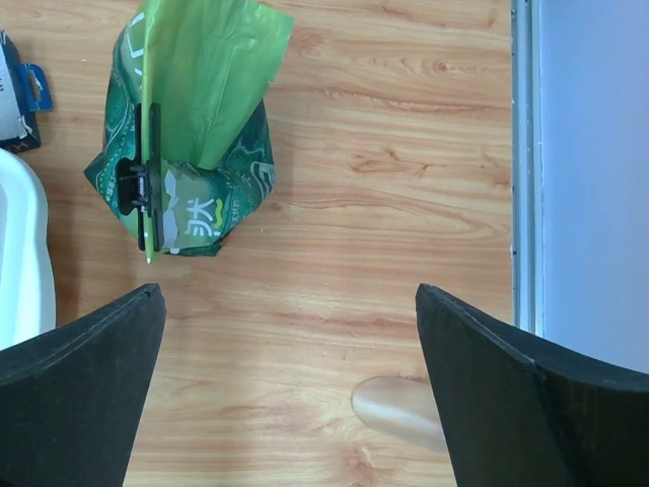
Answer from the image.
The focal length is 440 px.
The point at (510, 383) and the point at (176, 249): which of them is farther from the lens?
The point at (176, 249)
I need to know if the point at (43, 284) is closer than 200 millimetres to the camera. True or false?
False
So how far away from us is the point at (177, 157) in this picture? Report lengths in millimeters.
~311 millimetres
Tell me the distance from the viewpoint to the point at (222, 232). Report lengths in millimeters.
~351 millimetres
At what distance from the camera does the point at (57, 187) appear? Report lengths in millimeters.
~419 millimetres
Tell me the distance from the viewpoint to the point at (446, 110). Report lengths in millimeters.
~505 millimetres
